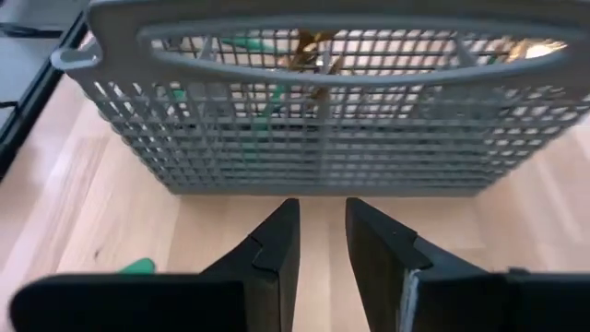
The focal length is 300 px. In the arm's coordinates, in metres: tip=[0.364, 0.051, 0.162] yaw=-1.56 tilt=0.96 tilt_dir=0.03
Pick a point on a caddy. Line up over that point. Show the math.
Caddy: pixel (322, 101)
Spot straight below the gripper: (311, 301)
Gap right in the image ≈ 0.006 m
Gap up in the image ≈ 0.092 m
Image right, in the arm's axes = (cos(yaw), sin(yaw)) = (cos(-1.56), sin(-1.56)) = (0.011, -1.000)
Image up, in the arm's axes = (-sin(yaw), cos(yaw)) = (1.000, 0.011)
Move = gap right * image right + gap up * image up = 0.006 * (0.011, -1.000) + 0.092 * (1.000, 0.011) = (0.092, -0.005) m
New position = tip + move = (0.364, 0.051) + (0.092, -0.005) = (0.456, 0.046) m
Length of the move = sqrt(0.092^2 + (-0.005)^2) = 0.092 m
Lined up before moving (within 0.02 m)? 0.092 >= 0.02, so no
